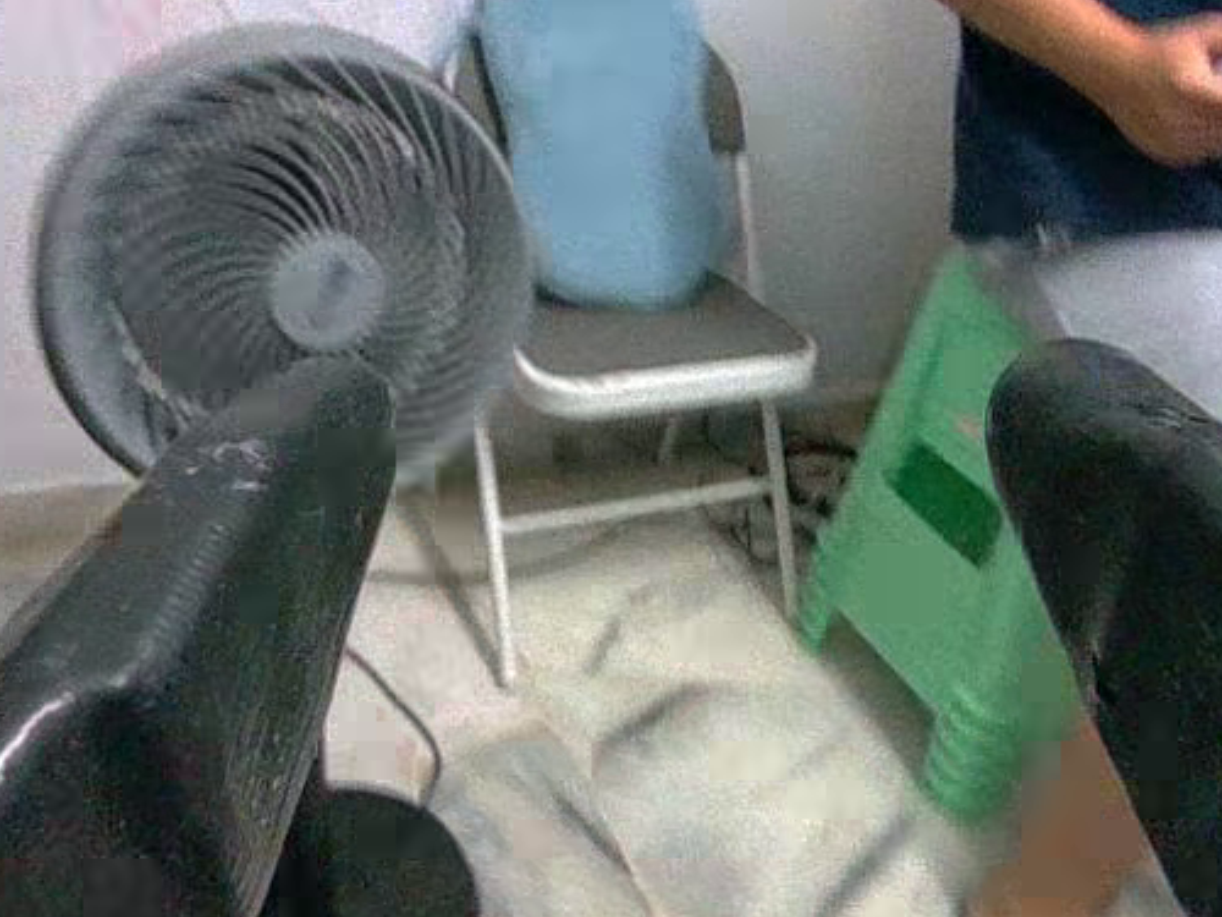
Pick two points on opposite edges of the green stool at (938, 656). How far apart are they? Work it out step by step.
Real size: about 46.2 cm
Endpoints: (897, 375), (962, 817)
Size in the image = sqrt((962 - 897)^2 + (817 - 375)^2) = 447 px
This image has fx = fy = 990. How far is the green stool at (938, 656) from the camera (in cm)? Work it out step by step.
Depth = focal length * real size / size in the image = 990 * 46.2 / 447 = 102.3 cm
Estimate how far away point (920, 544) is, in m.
1.043
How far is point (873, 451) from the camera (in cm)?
111.5
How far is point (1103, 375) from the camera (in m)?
0.088
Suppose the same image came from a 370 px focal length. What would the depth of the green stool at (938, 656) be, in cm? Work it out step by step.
Depth = focal length * real size / size in the image = 370 * 46.2 / 447 = 38.2 cm
